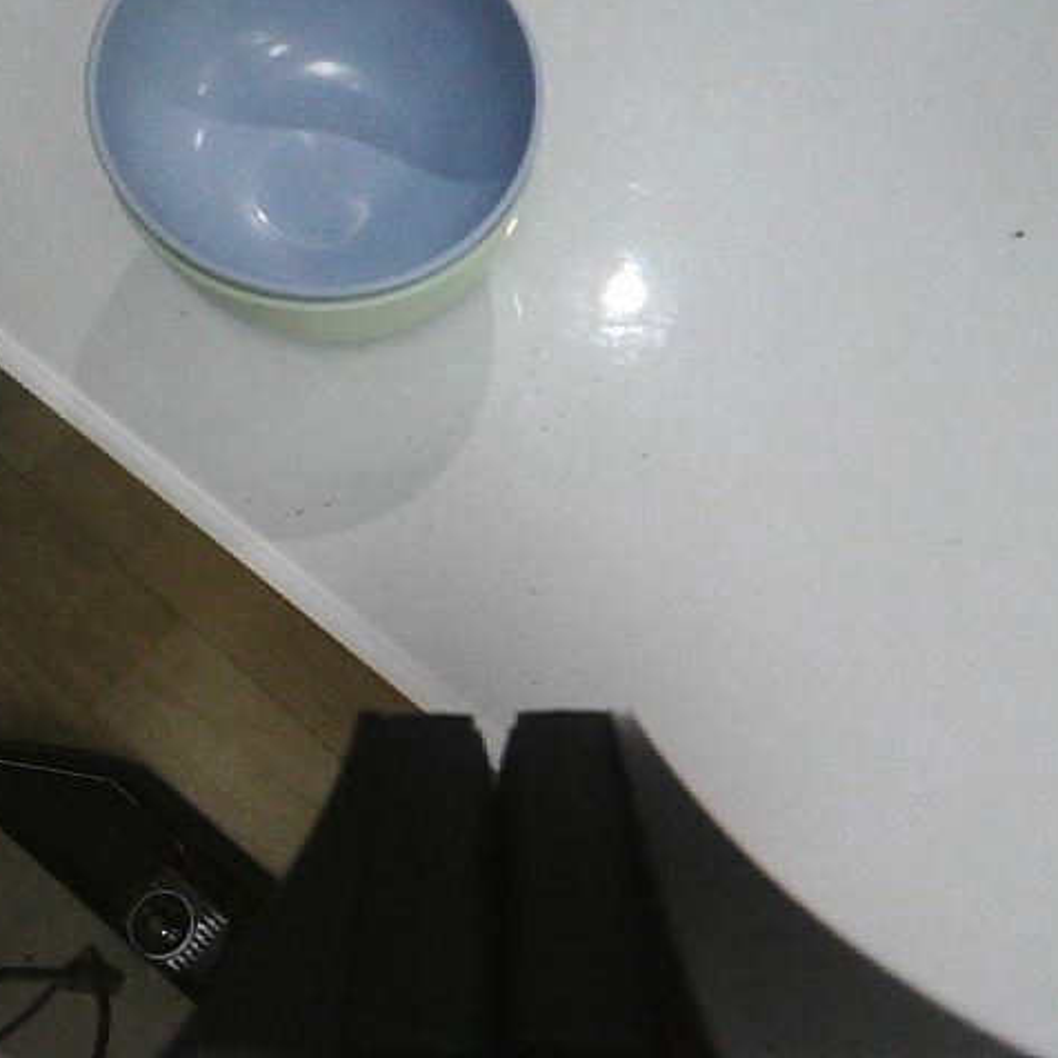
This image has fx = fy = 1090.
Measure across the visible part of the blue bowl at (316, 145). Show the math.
True span ≈ 12.8 cm
Edges: (96, 146), (532, 146)
Apparent span = 532 − 96 = 436 px
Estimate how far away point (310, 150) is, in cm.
38.7
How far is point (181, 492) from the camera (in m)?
0.360
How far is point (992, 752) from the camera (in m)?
0.335
